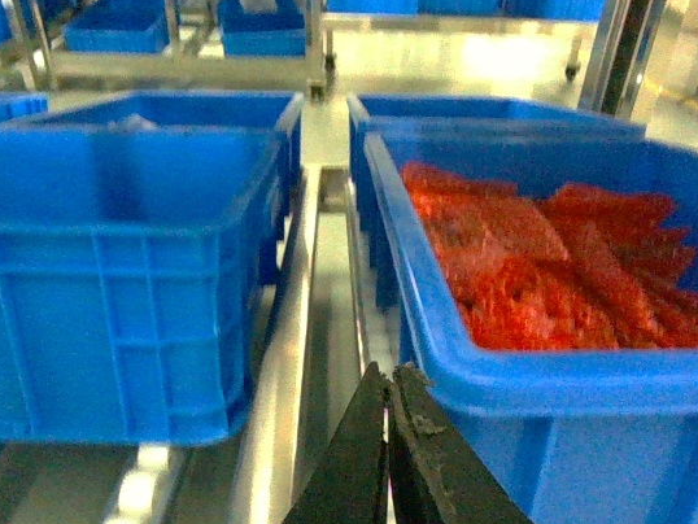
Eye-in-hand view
I want the depth gap: how far behind the blue crate at x=535, y=376 is the box at x=82, y=273?
A: 12.2 centimetres
B: 3.4 centimetres
C: 1.8 centimetres
D: 6.4 centimetres
A
Camera distance of the surface at x=469, y=175?
A: 63.4 centimetres
B: 26.9 centimetres
C: 41.3 centimetres
A
Depth reading at the surface at x=465, y=305?
A: 361.4 centimetres
B: 83.0 centimetres
C: 39.8 centimetres
D: 173.2 centimetres
C
